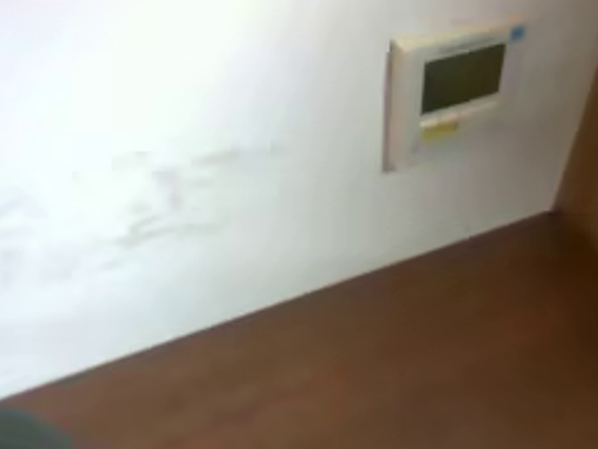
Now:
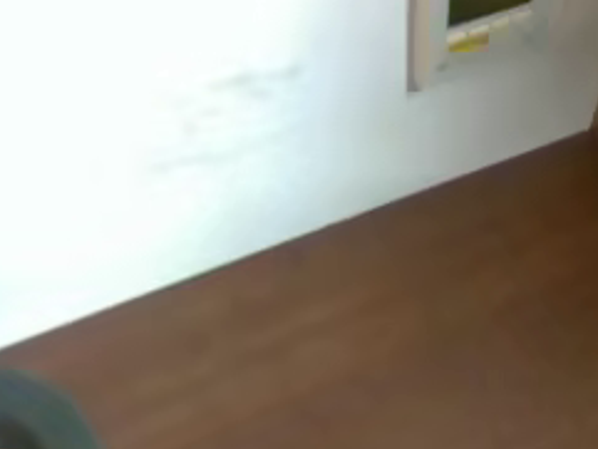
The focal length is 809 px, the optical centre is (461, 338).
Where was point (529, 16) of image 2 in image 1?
[496, 105]
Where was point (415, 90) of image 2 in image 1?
[390, 170]
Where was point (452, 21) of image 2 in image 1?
[426, 108]
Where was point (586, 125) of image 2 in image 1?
[549, 206]
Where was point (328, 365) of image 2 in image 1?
[302, 426]
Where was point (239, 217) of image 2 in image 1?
[220, 283]
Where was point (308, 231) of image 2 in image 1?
[285, 299]
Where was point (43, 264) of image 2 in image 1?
[31, 324]
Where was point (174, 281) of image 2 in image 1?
[155, 344]
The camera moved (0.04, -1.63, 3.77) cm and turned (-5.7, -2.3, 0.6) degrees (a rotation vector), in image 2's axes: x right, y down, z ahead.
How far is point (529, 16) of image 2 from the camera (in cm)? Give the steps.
Same point in image 1: (496, 105)
Lens distortion: small
Without the rotation = (496, 105) rotated by (5.7, 2.3, -0.6) degrees = (527, 14)
Disparity in x = 527 - 529 = -2 px, too small to triangulate
Depth ~ 67.2 cm
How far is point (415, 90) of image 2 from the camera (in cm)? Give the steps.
Same point in image 1: (390, 170)
Lens distortion: small
Without the rotation = (390, 170) rotated by (5.7, 2.3, -0.6) degrees = (419, 85)
Disparity in y = 85 - 90 = -5 px, too small to triangulate
Depth ~ 68.9 cm
